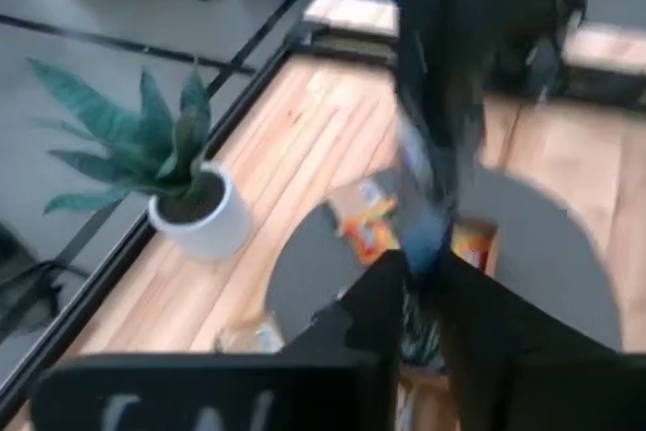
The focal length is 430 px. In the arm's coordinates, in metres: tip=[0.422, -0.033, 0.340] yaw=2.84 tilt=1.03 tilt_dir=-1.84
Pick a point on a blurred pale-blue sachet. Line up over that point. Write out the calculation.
Blurred pale-blue sachet: at (417, 214)
Going straight down, the gripper lands at: (419, 271)
Offset right in the picture ≈ -0.001 m
Offset up in the picture ≈ 0.000 m
Picture right, in the arm's axes = (cos(yaw), sin(yaw)) = (cos(2.84), sin(2.84)) = (-0.955, 0.297)
Picture up, in the arm's axes = (-sin(yaw), cos(yaw)) = (-0.297, -0.955)
Move = offset right × picture right + offset up × picture up = -0.001 × (-0.955, 0.297) + 0.000 × (-0.297, -0.955) = (0.001, 0.000) m
New position = tip + move = (0.422, -0.033) + (0.001, 0.000) = (0.423, -0.033) m
Distance to move = √(0.001² + 0.000²) = 0.001 m
Lined up to begin with (within 0.02 m)? 0.001 < 0.02, so yes
